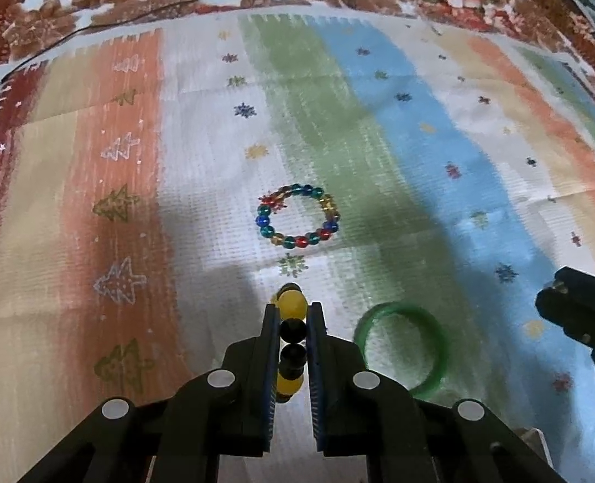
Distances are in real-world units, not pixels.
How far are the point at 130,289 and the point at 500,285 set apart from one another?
1.006ft

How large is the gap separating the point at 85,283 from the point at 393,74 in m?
0.427

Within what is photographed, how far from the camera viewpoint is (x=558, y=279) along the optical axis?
15.0 centimetres

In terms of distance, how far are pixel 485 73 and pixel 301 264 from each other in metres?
0.484

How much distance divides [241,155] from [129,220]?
11.6cm

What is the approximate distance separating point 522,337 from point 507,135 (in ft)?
0.905

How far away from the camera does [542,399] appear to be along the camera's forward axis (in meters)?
0.207

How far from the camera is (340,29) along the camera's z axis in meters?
0.455

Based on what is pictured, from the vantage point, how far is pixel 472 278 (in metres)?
0.265

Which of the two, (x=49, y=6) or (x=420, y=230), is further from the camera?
(x=49, y=6)

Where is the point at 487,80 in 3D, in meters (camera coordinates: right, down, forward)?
(0.313, -0.261, 0.448)

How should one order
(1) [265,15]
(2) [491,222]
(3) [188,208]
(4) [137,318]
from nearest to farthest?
(4) [137,318] → (3) [188,208] → (2) [491,222] → (1) [265,15]

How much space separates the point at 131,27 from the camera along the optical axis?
1.330 feet

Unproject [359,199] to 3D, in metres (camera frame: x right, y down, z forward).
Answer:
(0.054, -0.037, 0.292)

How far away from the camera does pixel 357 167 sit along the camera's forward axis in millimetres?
310

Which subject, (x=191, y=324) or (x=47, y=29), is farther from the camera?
(x=47, y=29)

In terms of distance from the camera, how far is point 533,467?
4.3 cm

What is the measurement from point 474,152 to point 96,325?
0.407m

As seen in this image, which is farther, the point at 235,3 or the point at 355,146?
the point at 235,3

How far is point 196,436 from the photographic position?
57 millimetres

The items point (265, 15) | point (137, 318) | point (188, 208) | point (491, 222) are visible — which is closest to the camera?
point (137, 318)

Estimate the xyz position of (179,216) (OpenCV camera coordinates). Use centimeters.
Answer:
(-9.4, -1.9, 26.1)

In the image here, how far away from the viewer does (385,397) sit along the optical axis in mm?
70
